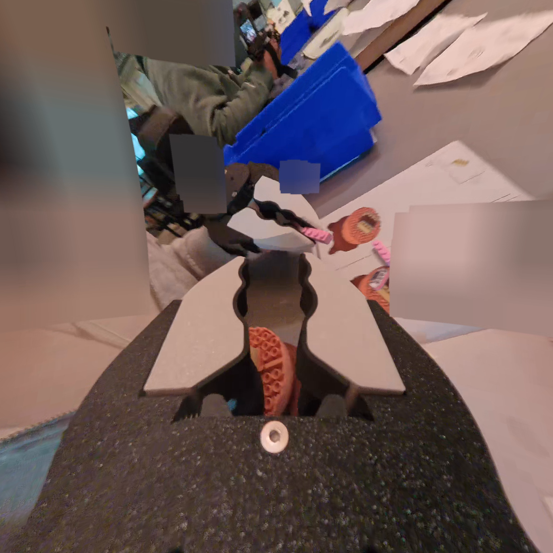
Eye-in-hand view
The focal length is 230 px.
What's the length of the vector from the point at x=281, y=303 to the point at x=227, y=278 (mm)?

About 173 mm apart.

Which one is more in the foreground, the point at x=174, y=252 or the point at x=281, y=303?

The nearer one is the point at x=281, y=303.

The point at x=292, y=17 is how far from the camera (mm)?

It's about 2730 mm away.

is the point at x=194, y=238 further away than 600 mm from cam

no

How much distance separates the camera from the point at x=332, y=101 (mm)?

It's 275 mm away.

